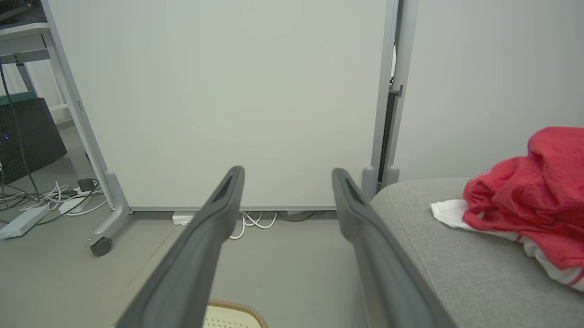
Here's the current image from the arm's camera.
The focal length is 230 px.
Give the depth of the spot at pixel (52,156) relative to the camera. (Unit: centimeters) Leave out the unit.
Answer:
169.5
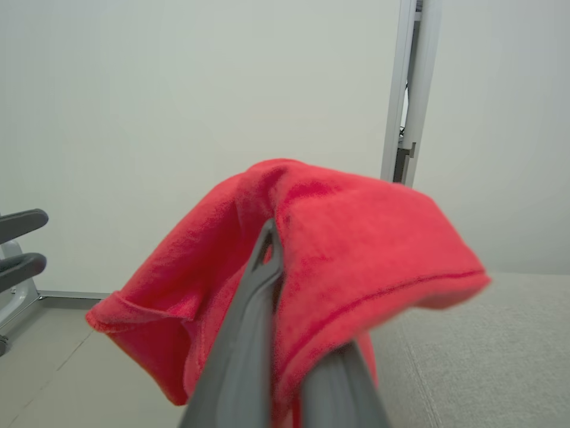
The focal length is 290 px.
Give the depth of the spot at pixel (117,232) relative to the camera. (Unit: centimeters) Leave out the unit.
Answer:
75.2
